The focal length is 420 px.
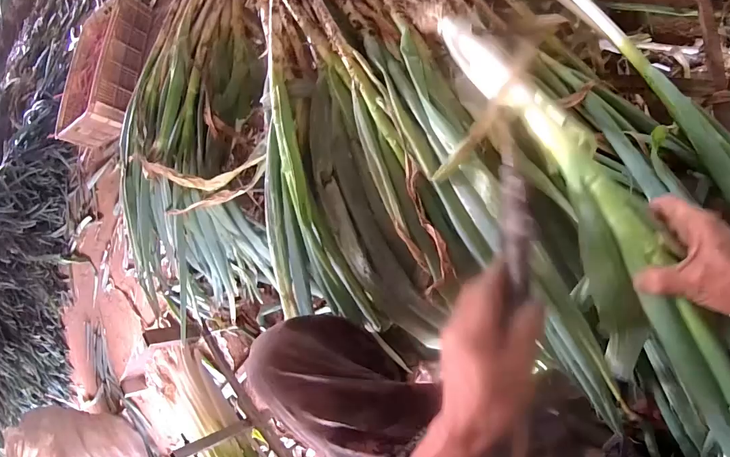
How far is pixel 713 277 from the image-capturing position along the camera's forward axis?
22.2 cm

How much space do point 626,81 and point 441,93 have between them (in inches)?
22.11

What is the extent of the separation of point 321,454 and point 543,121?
467 millimetres

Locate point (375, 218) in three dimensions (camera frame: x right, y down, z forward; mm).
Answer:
(15, -14, 617)

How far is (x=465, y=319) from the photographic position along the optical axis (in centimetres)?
30.3

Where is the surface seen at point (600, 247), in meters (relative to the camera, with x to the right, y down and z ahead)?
(0.204, 0.019, 0.322)

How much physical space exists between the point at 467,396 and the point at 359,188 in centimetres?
39.5

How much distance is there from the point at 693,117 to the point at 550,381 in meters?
0.394

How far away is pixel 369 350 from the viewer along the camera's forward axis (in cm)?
58.9

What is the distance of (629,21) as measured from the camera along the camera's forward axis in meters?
0.807

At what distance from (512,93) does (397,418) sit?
1.316 feet

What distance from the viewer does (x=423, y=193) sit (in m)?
0.563

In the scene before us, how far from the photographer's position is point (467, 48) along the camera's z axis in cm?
49.3

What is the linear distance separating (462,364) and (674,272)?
6.91 inches

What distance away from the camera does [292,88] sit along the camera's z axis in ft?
2.240

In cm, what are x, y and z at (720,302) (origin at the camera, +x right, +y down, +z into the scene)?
(25.4, 6.3, 22.0)

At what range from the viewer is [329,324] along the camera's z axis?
1.884ft

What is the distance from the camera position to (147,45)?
5.038 feet
